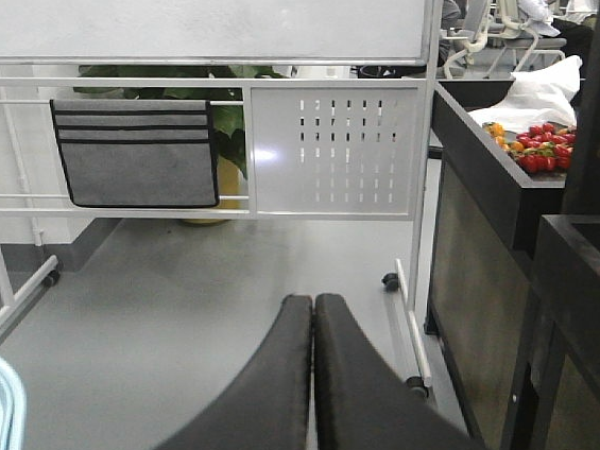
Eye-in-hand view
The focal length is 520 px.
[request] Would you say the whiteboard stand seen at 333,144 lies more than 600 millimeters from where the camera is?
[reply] yes
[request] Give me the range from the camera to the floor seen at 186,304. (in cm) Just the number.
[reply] 176
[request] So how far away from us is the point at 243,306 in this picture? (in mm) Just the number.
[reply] 1723
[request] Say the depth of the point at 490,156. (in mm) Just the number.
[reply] 921
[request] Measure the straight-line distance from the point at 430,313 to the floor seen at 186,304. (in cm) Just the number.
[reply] 79
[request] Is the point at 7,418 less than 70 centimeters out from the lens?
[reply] yes
